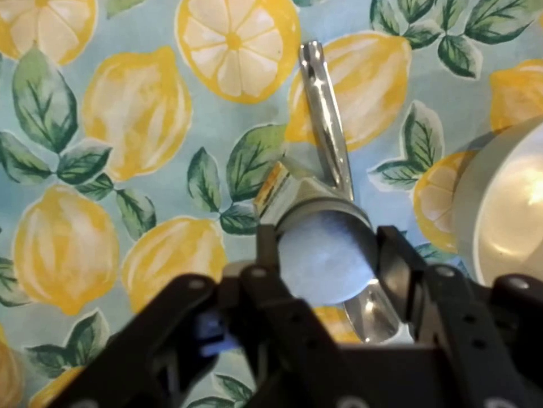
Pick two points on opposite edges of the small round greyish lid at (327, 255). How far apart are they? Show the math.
Real size ~ 4.0 cm
Edge pixels: (324, 210), (332, 304)
Size in pixels = sqrt((332 - 324)**2 + (304 - 210)**2) = 94 px
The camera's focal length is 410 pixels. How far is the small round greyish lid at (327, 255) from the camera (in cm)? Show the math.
Depth = focal length * real size / size in pixels = 410 * 4.0 / 94 = 17.4 cm
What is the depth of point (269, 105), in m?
0.265
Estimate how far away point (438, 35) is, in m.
0.262
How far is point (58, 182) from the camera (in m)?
0.267
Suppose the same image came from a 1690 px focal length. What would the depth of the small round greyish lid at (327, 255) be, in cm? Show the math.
Depth = focal length * real size / size in pixels = 1690 * 4.0 / 94 = 71.9 cm
